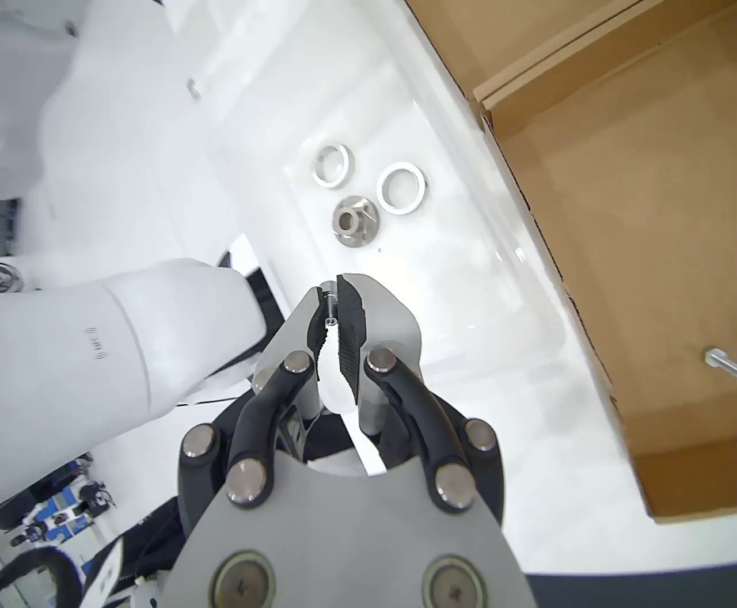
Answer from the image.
[request] What depth does the camera see pixel x=72, y=231 at, in mm? A rough figure will do. Leave out the unit.
[reply] 2387
[request] How far away from the viewer does pixel x=243, y=247 sit, in mm? A rough figure will do. Leave out the unit.
[reply] 914
[request] Could you work out the distance between pixel x=174, y=334 and pixel x=349, y=304, in mm? A rough figure will do. Leave out the unit.
[reply] 350
[request] Looking at this photo, what's the depth of pixel x=559, y=245, in mm? A rough figure will do. Leave out the unit.
[reply] 218
[request] How distant is pixel x=559, y=245 from pixel x=72, y=231, in mm? A rough figure will do. Leave out the unit.
[reply] 3483
[request] which one closer to camera, pixel x=174, y=334 or pixel x=429, y=49?
[reply] pixel x=429, y=49
[request] how much further back is pixel x=86, y=183 compared to pixel x=349, y=304
Answer in mm. A rough figure will do. Leave out the unit.
[reply] 1972
[request] Any idea how far pixel x=86, y=183 is from pixel x=243, y=247, in mm? A rough figure will do. Leave out the unit.
[reply] 2201
